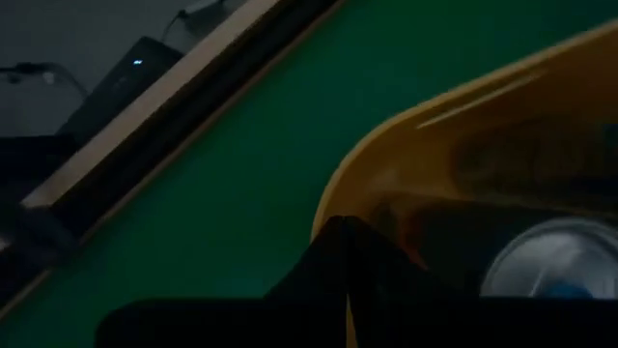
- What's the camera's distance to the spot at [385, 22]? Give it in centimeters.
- 22.3 cm
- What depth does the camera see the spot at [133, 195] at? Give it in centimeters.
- 20.5 cm
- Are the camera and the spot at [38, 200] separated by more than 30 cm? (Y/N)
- N
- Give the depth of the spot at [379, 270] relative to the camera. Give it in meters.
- 0.067 m
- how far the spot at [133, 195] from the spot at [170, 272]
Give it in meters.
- 0.056 m
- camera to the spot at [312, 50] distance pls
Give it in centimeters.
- 21.8 cm
